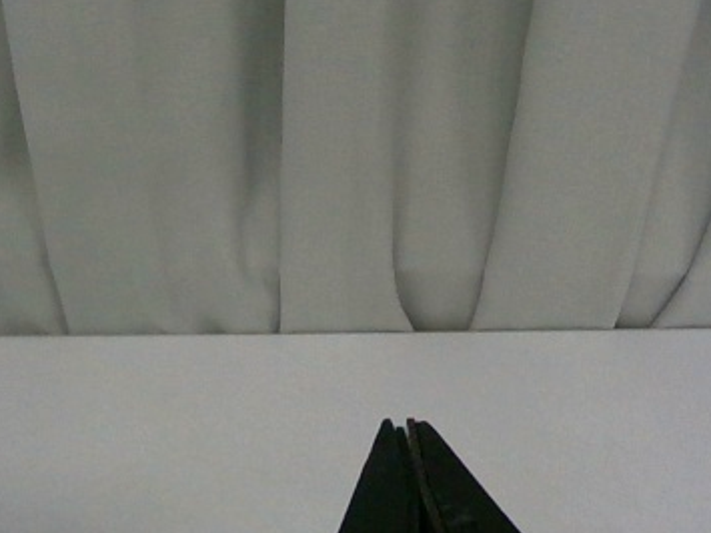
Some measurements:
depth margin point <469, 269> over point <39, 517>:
0.107 m.
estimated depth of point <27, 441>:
0.451 m.
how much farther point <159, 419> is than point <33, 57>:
0.078 m.
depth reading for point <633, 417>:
0.486 m.
